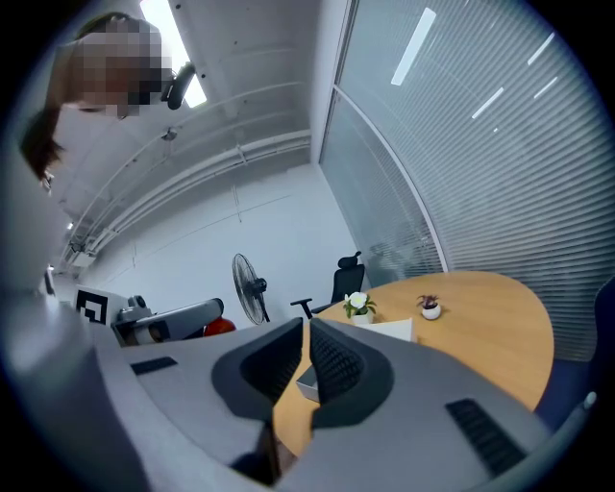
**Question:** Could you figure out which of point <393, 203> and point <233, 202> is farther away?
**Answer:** Point <233, 202>

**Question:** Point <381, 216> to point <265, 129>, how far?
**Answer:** 244 cm

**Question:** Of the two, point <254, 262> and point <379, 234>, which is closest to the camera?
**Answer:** Point <379, 234>

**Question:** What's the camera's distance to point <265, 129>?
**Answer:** 205 cm

